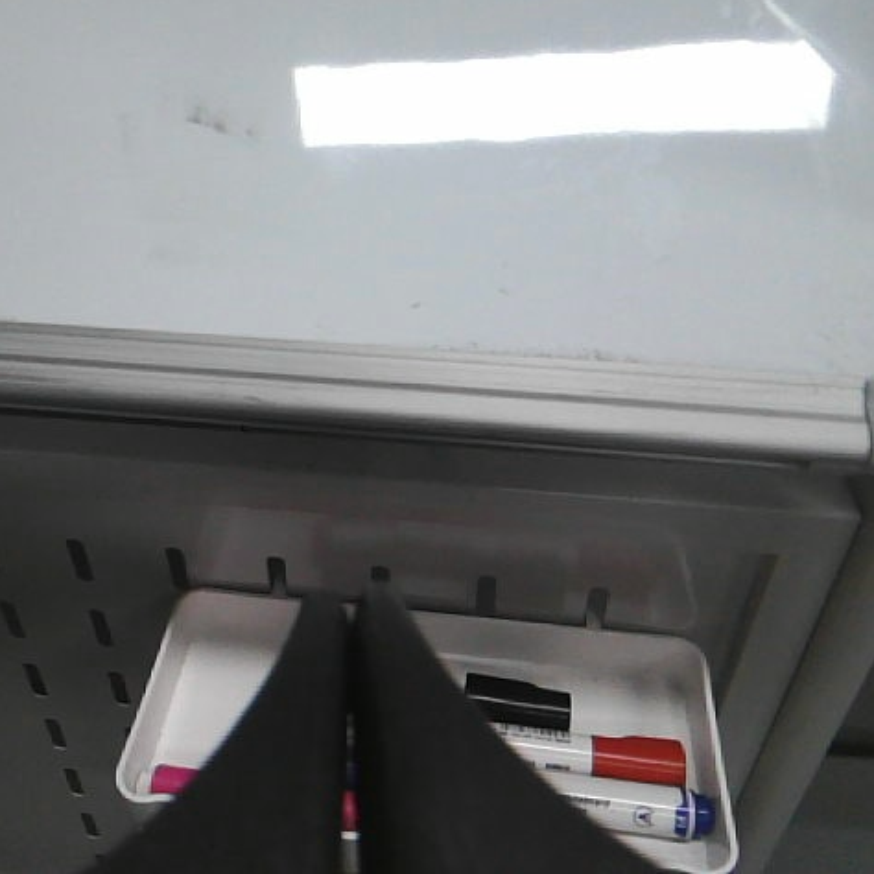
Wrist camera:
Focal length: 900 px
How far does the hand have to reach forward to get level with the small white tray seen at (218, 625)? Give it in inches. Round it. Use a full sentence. The remaining forward travel before the fingers are even with the small white tray seen at (218, 625) is 8 inches.
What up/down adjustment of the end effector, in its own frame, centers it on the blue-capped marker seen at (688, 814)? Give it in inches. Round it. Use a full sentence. In the gripper frame, the vertical correction needed to align with the blue-capped marker seen at (688, 814) is 6 inches down.
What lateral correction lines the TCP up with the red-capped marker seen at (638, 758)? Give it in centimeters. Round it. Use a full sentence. Measured left/right from the fingertips, the red-capped marker seen at (638, 758) sits 10 centimeters to the right.
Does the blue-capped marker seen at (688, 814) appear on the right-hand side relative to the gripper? yes
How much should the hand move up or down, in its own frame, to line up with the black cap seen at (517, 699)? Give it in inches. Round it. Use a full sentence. In the end effector's frame, the vertical correction needed to align with the black cap seen at (517, 699) is 6 inches down.
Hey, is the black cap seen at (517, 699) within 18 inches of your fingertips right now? yes
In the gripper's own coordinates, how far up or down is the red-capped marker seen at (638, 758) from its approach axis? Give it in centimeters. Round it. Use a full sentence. The gripper's vertical error to the red-capped marker seen at (638, 758), expressed in its own frame, is 15 centimeters down.
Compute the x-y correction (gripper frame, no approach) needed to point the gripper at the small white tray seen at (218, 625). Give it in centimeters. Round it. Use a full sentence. The alignment correction needed for the small white tray seen at (218, 625) in the gripper's frame is 5 centimeters to the left and 13 centimeters down.
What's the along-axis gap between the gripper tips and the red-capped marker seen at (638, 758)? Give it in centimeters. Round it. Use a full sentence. Along the tool axis, the red-capped marker seen at (638, 758) sits beyond the tool tip by 15 centimeters.
